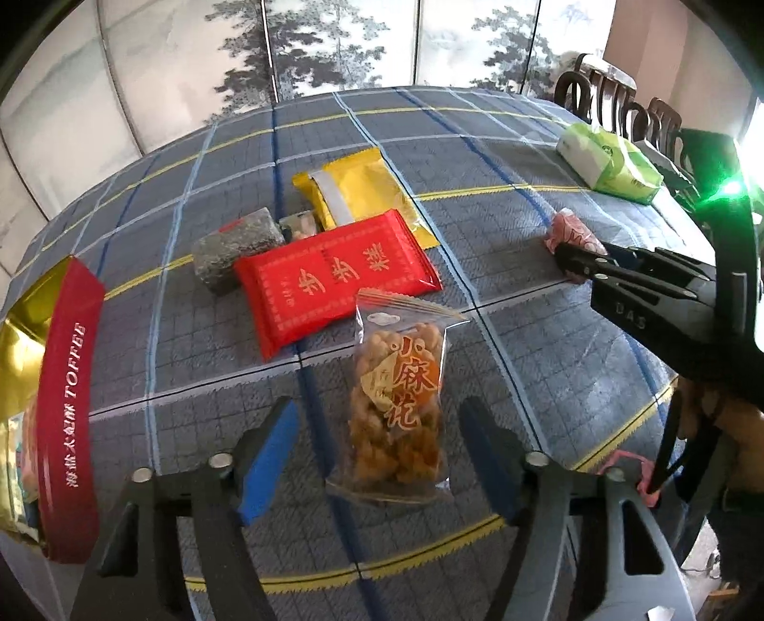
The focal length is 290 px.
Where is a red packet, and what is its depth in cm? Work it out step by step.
Location: (334, 281)
Edge pixels: (251, 310), (418, 243)
Size in the image = √((418 - 251)² + (310 - 243)²) = 180 px
Physical size ≈ 10.5 cm
Distance = focal length × physical size / size in the image = 290 × 10.5 / 180 = 16.9 cm
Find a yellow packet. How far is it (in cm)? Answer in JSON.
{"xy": [363, 190], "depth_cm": 18.7}
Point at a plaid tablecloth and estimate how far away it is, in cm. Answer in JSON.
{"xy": [549, 343], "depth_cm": 15.4}
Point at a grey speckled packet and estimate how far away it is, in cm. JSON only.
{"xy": [234, 252], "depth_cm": 15.4}
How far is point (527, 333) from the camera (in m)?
0.16
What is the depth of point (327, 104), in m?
0.35
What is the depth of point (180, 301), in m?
0.17
